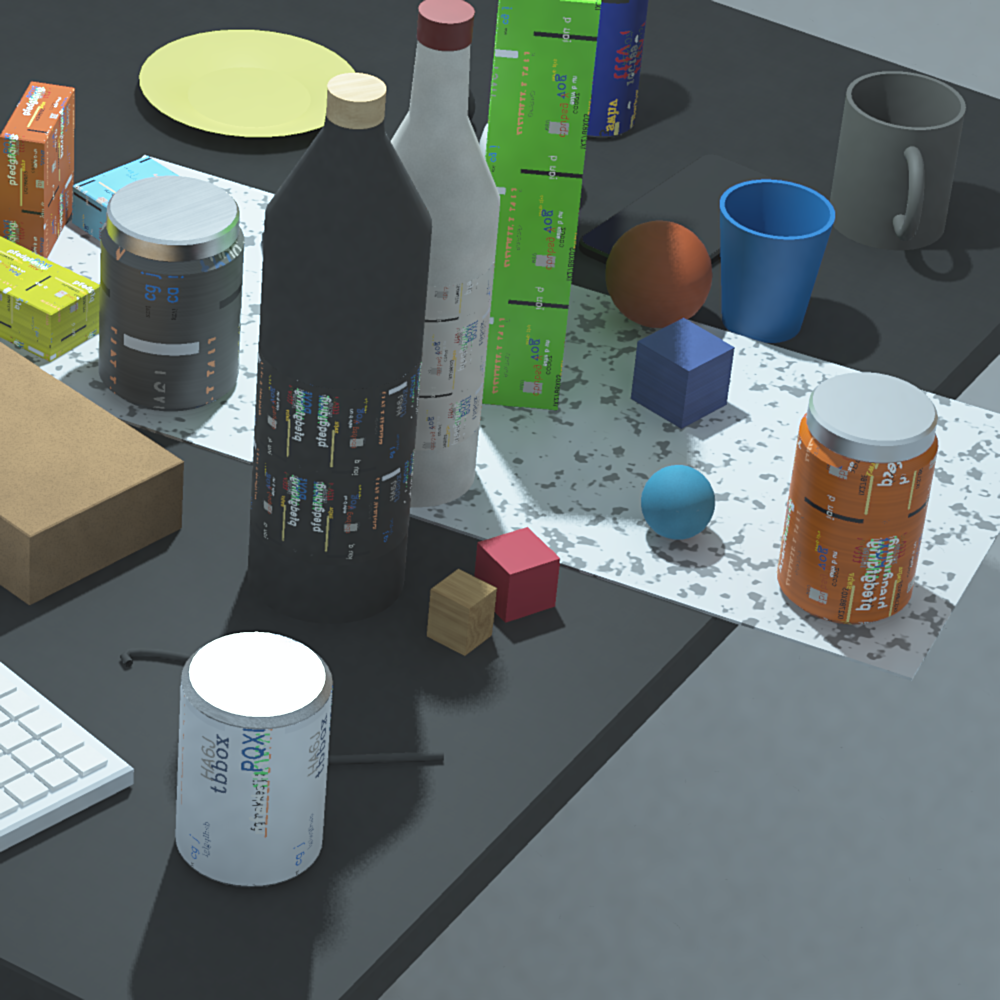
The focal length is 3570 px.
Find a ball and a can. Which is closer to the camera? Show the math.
Ball: pixel (678, 502), depth ≈ 202.4 cm
Can: pixel (252, 759), depth ≈ 173.0 cm
Depths: 173.0 < 202.4
Answer: can
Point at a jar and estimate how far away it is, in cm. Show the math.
Location: (170, 293)
Endpoints: (169, 410), (173, 176)
Size in the image = √((173 - 169)² + (410 - 176)²) = 234 px
Real size ≈ 13.8 cm
Depth = focal length · real size / size in the image = 3570 · 13.8 / 234 = 210.5 cm
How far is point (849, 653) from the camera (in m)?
1.977
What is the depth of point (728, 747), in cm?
308.9
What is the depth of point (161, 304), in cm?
206.8
